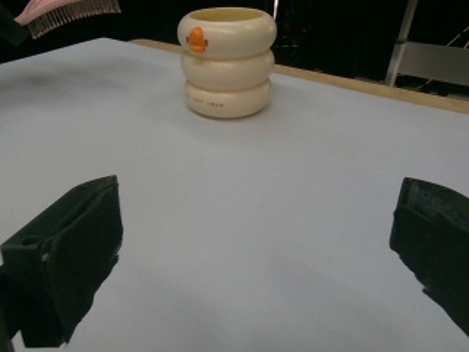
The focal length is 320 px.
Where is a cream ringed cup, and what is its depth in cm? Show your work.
Position in the image: (227, 65)
Endpoints: (182, 63), (273, 63)
Size in pixels = 273 - 182 = 91 px
True size ~ 9.4 cm
Distance from the camera = focal length * true size / size in pixels = 320 * 9.4 / 91 = 33.1 cm
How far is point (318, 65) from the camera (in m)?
1.812
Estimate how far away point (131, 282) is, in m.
0.186
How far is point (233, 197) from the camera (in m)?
0.245
